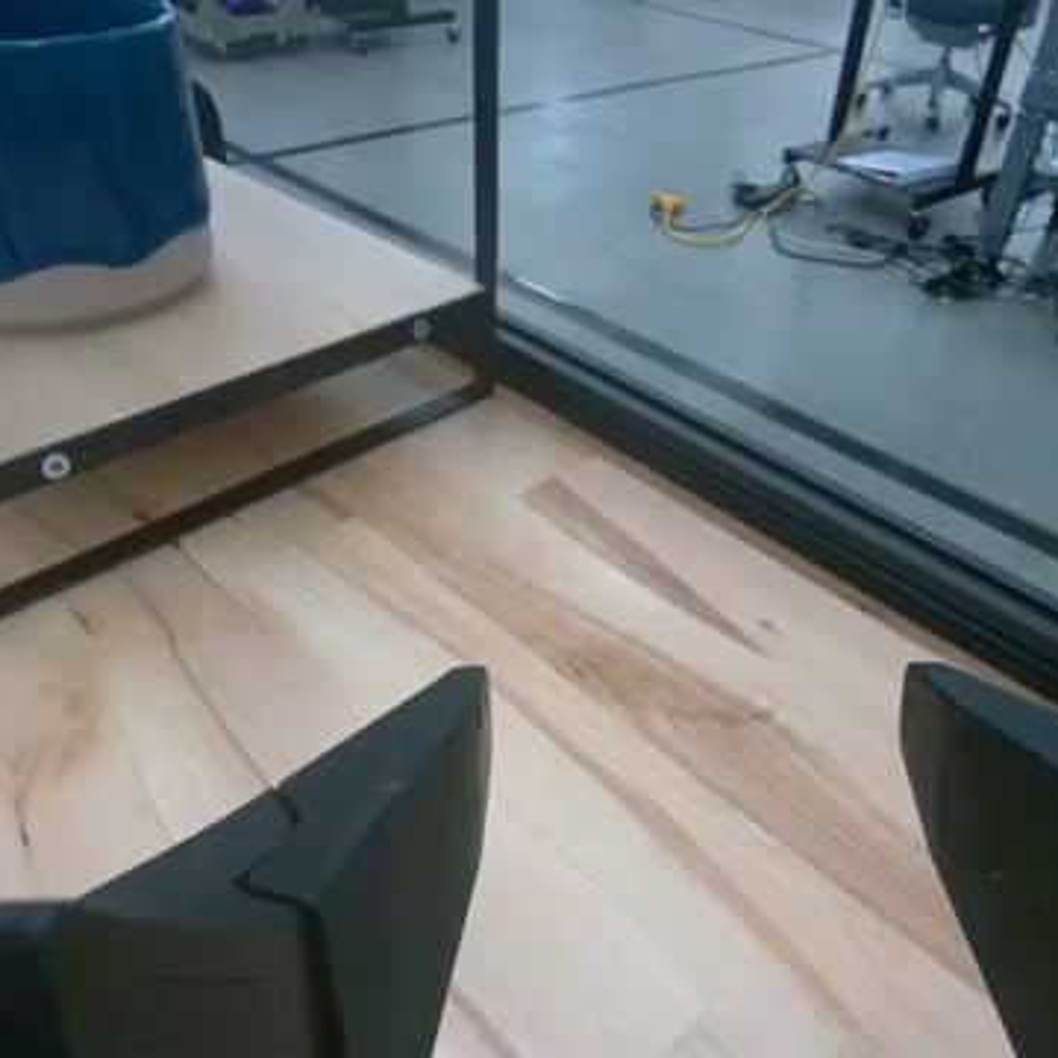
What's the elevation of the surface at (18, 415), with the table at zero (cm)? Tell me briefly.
Its height is 4 cm.
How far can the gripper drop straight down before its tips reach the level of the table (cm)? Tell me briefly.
I'd estimate 12 cm.
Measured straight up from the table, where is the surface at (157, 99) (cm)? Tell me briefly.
It's 11 cm up.
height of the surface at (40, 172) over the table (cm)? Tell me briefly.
Its height is 9 cm.
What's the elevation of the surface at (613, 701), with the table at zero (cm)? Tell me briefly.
It's 0 cm up.
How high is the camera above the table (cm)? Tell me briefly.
It's 20 cm up.
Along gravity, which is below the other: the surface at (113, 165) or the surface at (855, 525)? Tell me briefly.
The surface at (855, 525) is lower.
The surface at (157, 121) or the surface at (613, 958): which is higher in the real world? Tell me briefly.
It's the surface at (157, 121).
